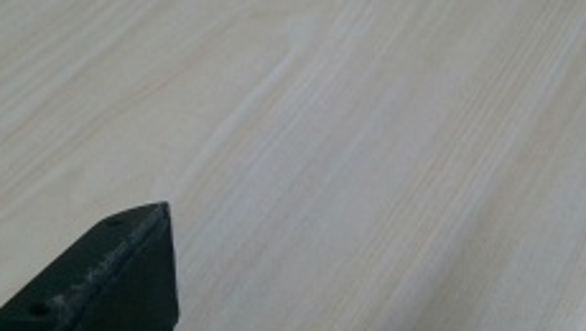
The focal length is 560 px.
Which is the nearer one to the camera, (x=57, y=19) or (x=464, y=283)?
(x=464, y=283)

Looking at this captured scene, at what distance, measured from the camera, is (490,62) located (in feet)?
0.691

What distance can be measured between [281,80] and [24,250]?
0.342ft

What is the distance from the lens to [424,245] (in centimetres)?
17.2

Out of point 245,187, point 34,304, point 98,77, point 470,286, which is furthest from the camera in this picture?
point 98,77

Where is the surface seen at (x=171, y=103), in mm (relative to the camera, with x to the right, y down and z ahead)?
(-43, -22, 208)

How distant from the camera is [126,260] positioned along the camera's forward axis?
0.080 metres

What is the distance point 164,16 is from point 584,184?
0.566ft

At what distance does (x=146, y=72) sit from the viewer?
0.710 ft

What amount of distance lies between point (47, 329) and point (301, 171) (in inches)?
5.10

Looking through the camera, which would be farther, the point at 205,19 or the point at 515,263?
the point at 205,19

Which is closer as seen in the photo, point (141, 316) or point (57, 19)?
point (141, 316)

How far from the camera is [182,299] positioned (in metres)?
0.168

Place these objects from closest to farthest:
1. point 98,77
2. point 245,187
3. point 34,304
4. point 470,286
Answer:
1. point 34,304
2. point 470,286
3. point 245,187
4. point 98,77

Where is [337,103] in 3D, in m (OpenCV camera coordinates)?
(0.017, -0.023, 0.204)

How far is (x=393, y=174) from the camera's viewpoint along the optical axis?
0.186m

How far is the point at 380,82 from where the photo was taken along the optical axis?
8.19 inches

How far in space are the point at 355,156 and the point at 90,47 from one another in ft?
0.373

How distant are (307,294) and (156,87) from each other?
9.8 cm

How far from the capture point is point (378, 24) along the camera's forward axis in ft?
0.735

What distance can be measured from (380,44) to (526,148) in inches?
2.73

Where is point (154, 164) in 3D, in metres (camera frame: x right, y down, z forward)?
(-0.047, 0.000, 0.194)

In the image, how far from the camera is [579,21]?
8.68 inches
